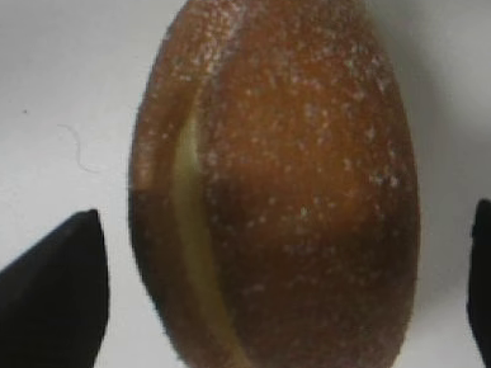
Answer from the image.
(1) vertical distance from gripper axis to the bun located at (279, 183) (gripper frame)?
Solution: 1.5 centimeters up
